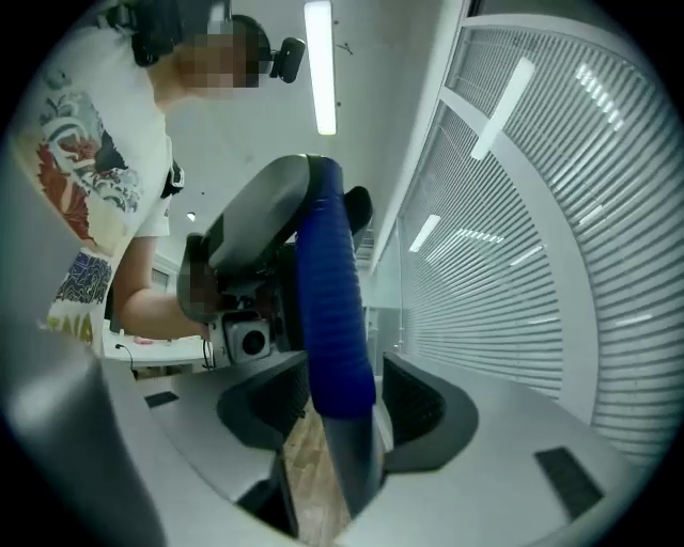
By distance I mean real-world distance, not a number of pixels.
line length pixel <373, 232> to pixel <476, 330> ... 3.63 m
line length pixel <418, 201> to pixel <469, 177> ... 0.71 m
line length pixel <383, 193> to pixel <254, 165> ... 2.52 m
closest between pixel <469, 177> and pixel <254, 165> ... pixel <469, 177>
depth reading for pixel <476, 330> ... 0.54 m
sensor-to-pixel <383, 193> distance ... 2.80 m
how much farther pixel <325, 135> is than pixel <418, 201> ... 0.87 m
